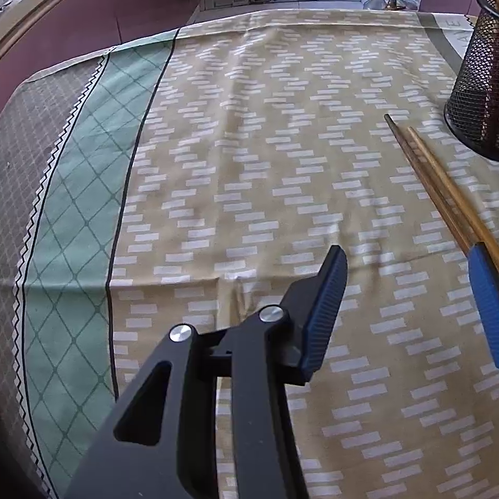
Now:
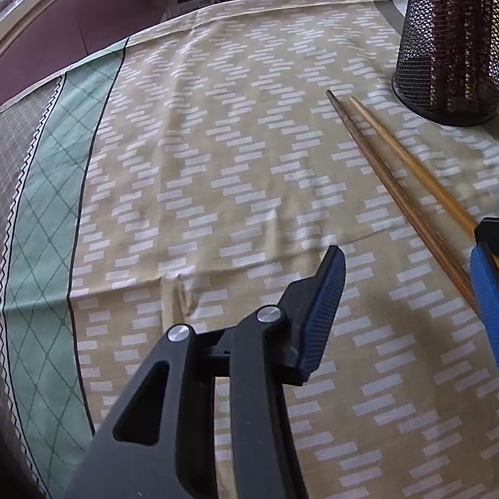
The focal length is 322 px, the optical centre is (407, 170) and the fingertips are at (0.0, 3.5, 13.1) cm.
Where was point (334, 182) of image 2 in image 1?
[393, 204]
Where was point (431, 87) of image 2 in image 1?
[483, 123]
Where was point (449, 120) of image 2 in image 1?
[496, 155]
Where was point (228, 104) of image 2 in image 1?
[288, 114]
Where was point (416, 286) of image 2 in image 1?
[464, 304]
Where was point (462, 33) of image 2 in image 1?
out of view
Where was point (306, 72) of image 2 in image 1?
[363, 92]
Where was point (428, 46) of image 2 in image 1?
[482, 84]
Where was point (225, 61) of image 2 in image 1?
[282, 70]
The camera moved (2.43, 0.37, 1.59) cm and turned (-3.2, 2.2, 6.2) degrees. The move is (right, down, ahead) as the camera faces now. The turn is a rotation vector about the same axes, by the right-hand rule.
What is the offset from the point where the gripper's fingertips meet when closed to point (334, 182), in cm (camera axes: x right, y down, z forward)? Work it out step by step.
In image 1: (393, 204)
Lens distortion: small
Corrected for the turn = (393, 204) rotated by (3.2, -2.2, -6.2) degrees = (383, 188)
Disparity in x = 383 − 334 = 49 px
Pixels from centre = 383 − 407 = -24 px
Depth = (focal length × move right − pixels from centre × move ahead) ÷ disparity = (322 × 2.43 − (-24) × 1.59) ÷ 49 = (782.46 − (-38.16)) ÷ 49 = 820.62 ÷ 49 = 16.7 cm
Right of the camera = (x − centre x) × depth ÷ focal length = (334 − 407) × 16.7 ÷ 322 = -3.8 cm
Down from the camera = (y − centre y) × depth ÷ focal length = (182 − 170) × 16.7 ÷ 322 = 0.6 cm
Offset = (right, down, depth) − fingertips = (-3.8, 0.6, 16.7) − (0.0, 3.5, 13.1) = (-3.8, -2.9, 3.6) cm
Between the fingers? no
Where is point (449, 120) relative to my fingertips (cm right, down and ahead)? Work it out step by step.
In image 1: (496, 155)
Lens distortion: too large to triangulate
Estimated depth ≈ 20.4 cm
Right of the camera = (x − centre x) × depth ÷ focal length = (449 − 407) × 20.4 ÷ 322 = 2.7 cm
Down from the camera = (y − centre y) × depth ÷ focal length = (120 − 170) × 20.4 ÷ 322 = -3.2 cm
Offset = (right, down, depth) − fingertips = (2.7, -3.2, 20.4) − (0.0, 3.5, 13.1) = (2.7, -6.7, 7.3) cm
Between the fingers? no
